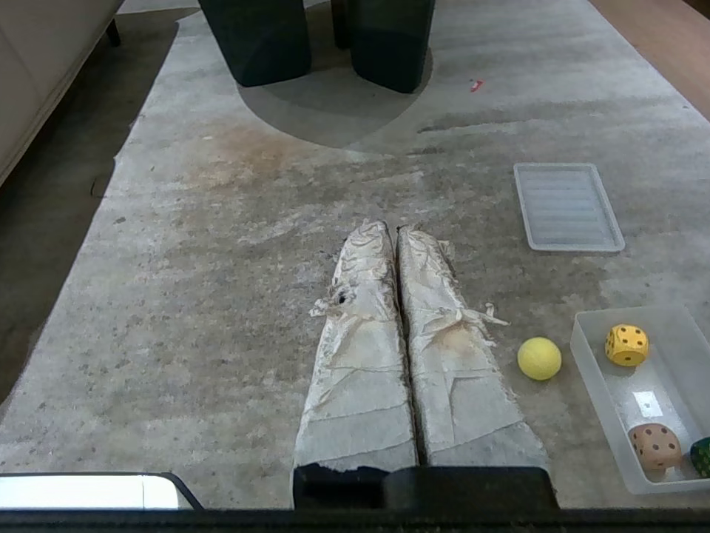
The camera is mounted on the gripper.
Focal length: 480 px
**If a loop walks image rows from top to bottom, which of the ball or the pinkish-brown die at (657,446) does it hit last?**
the pinkish-brown die

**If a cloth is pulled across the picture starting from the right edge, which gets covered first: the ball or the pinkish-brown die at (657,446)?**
the pinkish-brown die

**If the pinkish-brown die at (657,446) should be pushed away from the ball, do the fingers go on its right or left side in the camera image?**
left

